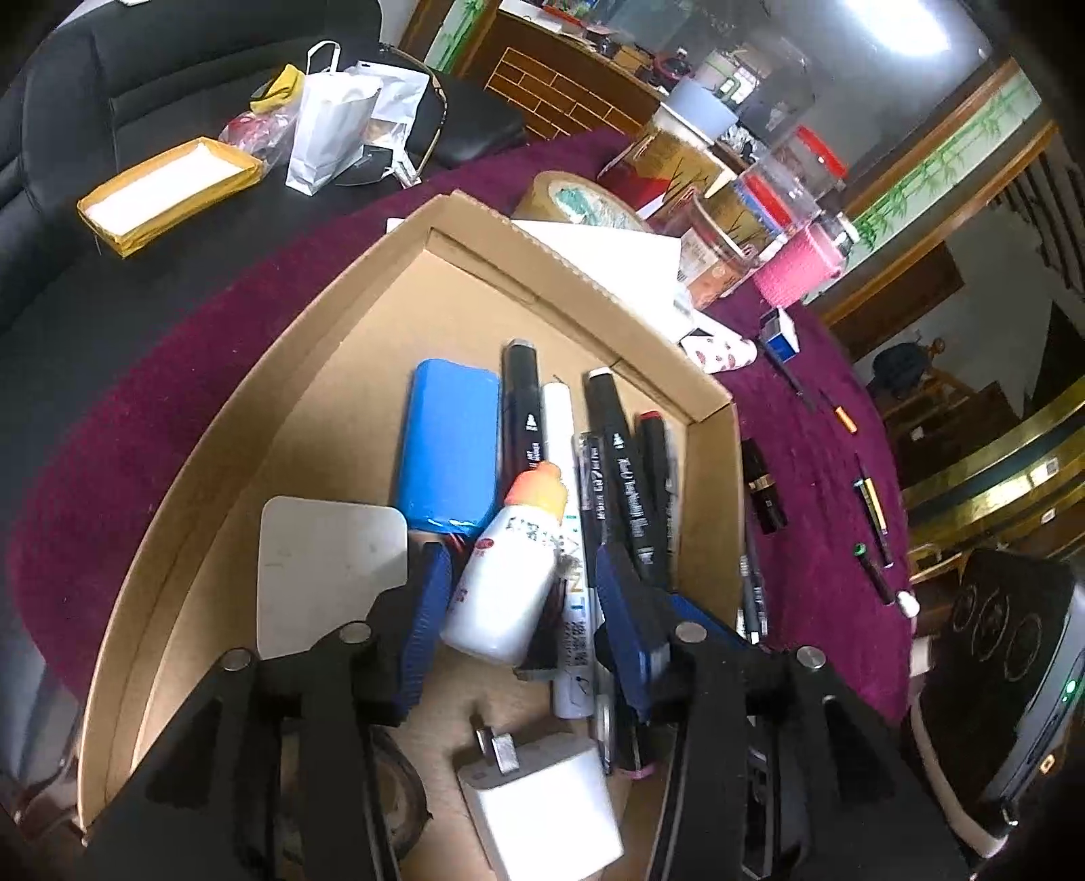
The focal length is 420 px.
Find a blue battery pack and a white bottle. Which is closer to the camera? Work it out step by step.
Blue battery pack: at (446, 490), depth ~ 13.7 cm
White bottle: at (502, 588), depth ~ 11.3 cm
Depths: 11.3 < 13.7
Answer: white bottle
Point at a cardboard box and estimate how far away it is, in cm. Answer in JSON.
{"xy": [458, 282], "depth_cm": 20.3}
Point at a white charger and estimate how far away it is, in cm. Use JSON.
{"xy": [544, 787], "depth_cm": 9.8}
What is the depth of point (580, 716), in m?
0.13
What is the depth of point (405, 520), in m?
0.12
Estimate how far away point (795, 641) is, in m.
0.24
